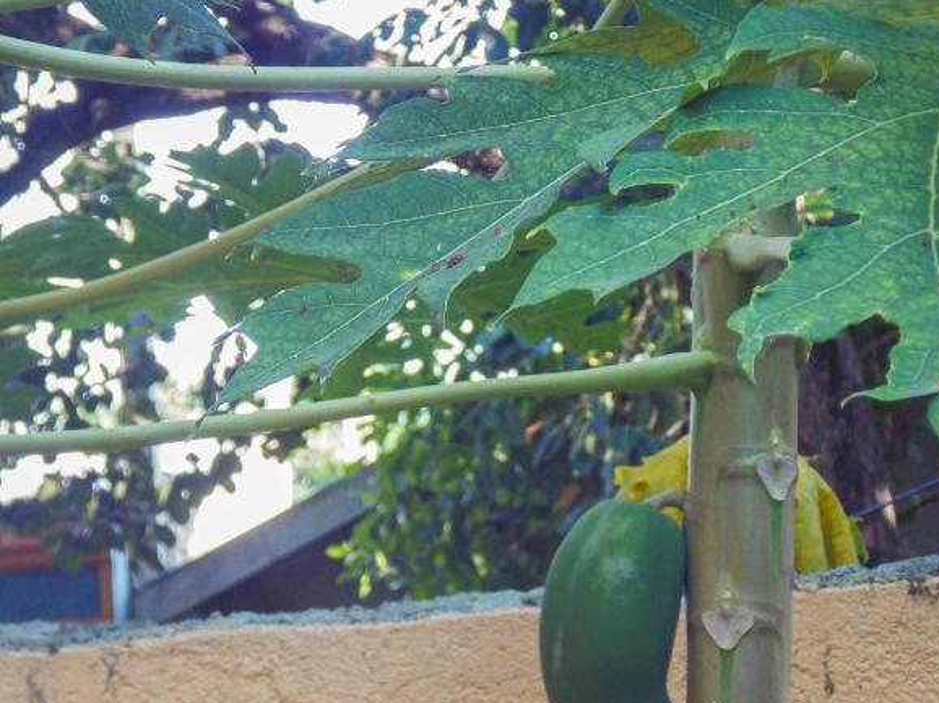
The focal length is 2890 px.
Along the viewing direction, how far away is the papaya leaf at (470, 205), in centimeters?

147.0 cm

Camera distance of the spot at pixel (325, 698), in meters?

2.108 m

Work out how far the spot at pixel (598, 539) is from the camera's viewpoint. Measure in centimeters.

158.0 cm

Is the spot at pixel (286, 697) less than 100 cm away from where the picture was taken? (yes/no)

No

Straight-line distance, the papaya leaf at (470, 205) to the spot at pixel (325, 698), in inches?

28.0 in

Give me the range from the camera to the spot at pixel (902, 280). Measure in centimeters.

132.7 cm

